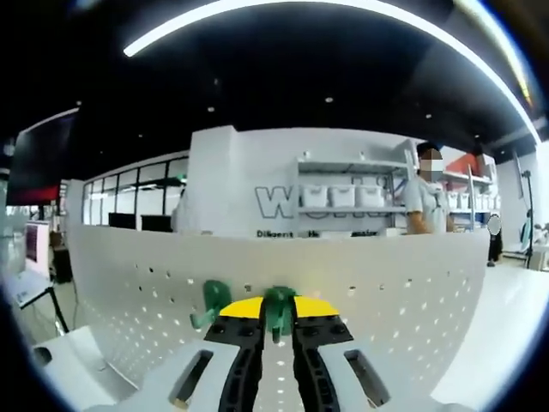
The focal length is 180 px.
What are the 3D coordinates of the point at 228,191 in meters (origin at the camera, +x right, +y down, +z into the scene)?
(-0.705, -0.296, 2.534)

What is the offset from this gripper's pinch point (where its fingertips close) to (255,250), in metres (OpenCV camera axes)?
(-0.028, -0.028, 0.001)

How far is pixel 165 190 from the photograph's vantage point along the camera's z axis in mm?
3399

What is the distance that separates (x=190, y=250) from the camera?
13.5 cm

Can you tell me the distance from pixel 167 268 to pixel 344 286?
15.0 centimetres

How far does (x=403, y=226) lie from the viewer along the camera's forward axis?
7.422ft

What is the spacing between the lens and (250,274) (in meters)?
0.128

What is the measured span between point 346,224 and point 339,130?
147.7cm

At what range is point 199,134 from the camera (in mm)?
2613

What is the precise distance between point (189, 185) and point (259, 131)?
141.7 cm

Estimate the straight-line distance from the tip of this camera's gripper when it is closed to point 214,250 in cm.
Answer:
6.6

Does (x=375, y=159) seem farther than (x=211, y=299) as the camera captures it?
Yes

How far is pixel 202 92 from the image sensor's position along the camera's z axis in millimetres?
1858

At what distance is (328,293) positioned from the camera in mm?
120

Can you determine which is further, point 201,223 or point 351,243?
point 201,223

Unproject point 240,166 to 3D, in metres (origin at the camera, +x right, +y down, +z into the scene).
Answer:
(-0.584, -0.730, 2.757)

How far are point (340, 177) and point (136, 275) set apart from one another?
2.644m

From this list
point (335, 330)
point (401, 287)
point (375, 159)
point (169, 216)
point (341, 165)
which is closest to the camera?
point (335, 330)

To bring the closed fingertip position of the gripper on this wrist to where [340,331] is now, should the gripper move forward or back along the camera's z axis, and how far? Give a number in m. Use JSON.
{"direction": "back", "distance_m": 0.062}

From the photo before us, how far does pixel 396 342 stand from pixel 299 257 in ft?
0.435

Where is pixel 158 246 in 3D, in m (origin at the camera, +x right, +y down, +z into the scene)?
(-0.111, 0.032, 0.140)

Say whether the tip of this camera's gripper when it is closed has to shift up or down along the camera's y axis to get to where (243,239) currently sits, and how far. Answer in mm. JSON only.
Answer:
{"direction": "up", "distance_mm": 36}

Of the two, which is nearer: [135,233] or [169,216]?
[135,233]

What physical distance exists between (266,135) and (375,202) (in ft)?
6.303

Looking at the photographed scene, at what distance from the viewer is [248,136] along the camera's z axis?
2775 mm

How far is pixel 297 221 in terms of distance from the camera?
82.27 inches

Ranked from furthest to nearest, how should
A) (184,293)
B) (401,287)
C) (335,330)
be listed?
(184,293), (401,287), (335,330)
